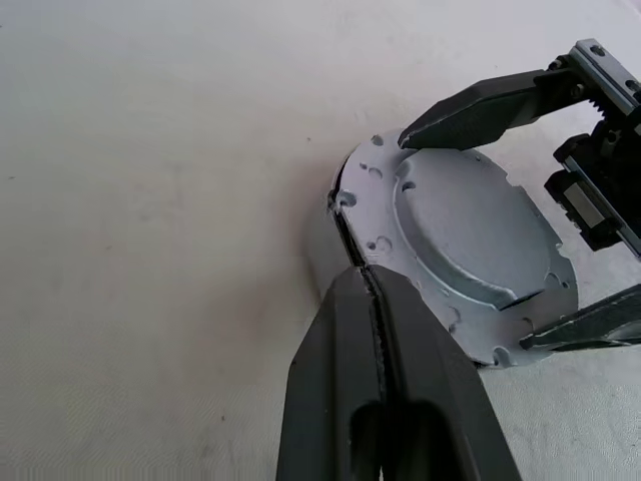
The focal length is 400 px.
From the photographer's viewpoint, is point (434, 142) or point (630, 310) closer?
point (630, 310)

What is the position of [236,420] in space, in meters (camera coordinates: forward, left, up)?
(0.112, 0.024, -0.051)

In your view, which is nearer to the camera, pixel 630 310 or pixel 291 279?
pixel 630 310

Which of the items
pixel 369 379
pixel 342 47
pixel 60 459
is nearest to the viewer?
pixel 369 379

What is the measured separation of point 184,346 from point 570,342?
11.0 centimetres

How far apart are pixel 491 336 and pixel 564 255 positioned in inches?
3.93

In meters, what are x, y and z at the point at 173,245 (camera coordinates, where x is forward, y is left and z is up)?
(0.128, 0.048, -0.001)

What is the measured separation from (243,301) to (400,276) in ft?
0.202

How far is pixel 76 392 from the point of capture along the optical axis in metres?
0.104

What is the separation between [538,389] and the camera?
0.150 metres

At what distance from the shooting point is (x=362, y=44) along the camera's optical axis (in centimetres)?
21.1

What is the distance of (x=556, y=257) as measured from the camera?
14.7 cm

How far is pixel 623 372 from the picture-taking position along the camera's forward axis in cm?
17.2

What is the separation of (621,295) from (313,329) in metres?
0.088

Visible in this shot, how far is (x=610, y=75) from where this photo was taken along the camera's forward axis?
13.3cm

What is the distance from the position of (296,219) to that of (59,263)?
0.253ft

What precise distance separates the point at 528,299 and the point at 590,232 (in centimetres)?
4.1

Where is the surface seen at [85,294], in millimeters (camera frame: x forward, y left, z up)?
(115, 69, -15)

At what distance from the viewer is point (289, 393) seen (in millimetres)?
61

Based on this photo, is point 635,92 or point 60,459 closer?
point 60,459

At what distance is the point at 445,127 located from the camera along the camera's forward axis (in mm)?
140

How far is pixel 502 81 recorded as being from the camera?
13.9 cm

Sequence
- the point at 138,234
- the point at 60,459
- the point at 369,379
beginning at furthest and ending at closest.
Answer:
the point at 138,234 > the point at 60,459 > the point at 369,379
